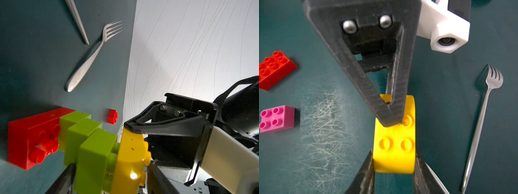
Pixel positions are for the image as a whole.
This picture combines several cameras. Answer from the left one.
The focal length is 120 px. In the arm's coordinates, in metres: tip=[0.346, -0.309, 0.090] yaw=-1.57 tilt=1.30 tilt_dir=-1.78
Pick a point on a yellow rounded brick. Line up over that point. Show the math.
Yellow rounded brick: pixel (131, 162)
Spot straight below the gripper: (55, 152)
Error right in the image ≈ -0.003 m
Error up in the image ≈ 0.025 m (as if seen from straight overhead; perspective puts the point's pixel below the landing spot)
Image right, in the arm's axes = (cos(yaw), sin(yaw)) = (cos(-1.57), sin(-1.57)) = (0.001, -1.000)
Image up, in the arm's axes = (-sin(yaw), cos(yaw)) = (1.000, 0.001)
Move = error right · image right + error up · image up = -0.003 · (0.001, -1.000) + 0.025 · (1.000, 0.001) = (0.025, 0.003) m
New position = tip + move = (0.346, -0.309) + (0.025, 0.003) = (0.371, -0.306) m
Distance to move = √(0.025² + 0.003²) = 0.025 m
Lined up before the move (within 0.02 m)? 0.025 ≥ 0.02, so no
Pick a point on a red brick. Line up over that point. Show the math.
Red brick: pixel (32, 139)
Spot straight below the gripper: (55, 152)
Error right in the image ≈ -0.007 m
Error up in the image ≈ 0.024 m
Image right, in the arm's axes = (cos(yaw), sin(yaw)) = (cos(-1.57), sin(-1.57)) = (0.001, -1.000)
Image up, in the arm's axes = (-sin(yaw), cos(yaw)) = (1.000, 0.001)
Move = error right · image right + error up · image up = -0.007 · (0.001, -1.000) + 0.024 · (1.000, 0.001) = (0.024, 0.007) m
New position = tip + move = (0.346, -0.309) + (0.024, 0.007) = (0.370, -0.302) m
Distance to move = √(0.024² + 0.007²) = 0.025 m
Lined up before the move (within 0.02 m)? 0.025 ≥ 0.02, so no
